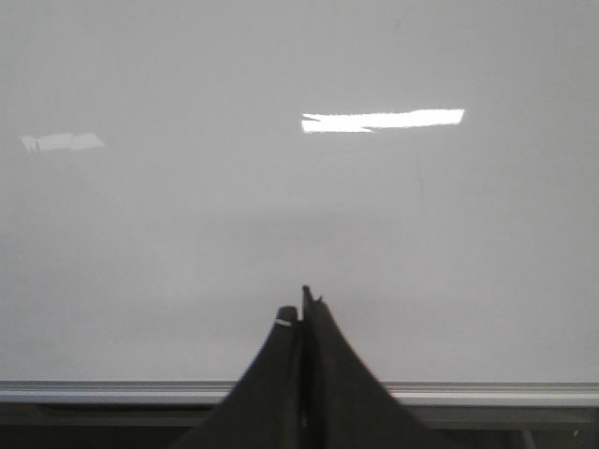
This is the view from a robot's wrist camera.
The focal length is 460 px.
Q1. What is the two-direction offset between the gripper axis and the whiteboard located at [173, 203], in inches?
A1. Left 4.0 in, down 1.9 in.

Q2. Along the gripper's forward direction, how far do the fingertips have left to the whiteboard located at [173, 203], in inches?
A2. Around 9.6 in.

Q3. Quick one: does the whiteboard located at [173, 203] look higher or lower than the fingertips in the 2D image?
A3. Higher.

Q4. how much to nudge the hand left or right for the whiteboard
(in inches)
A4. Left 4.0 in.

